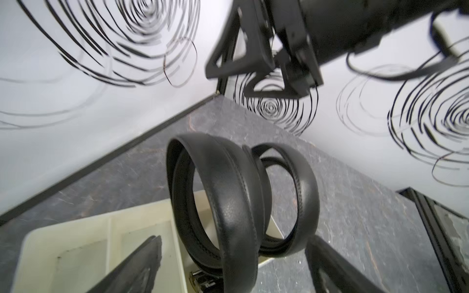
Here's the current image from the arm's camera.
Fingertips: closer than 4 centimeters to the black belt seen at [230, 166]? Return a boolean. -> false
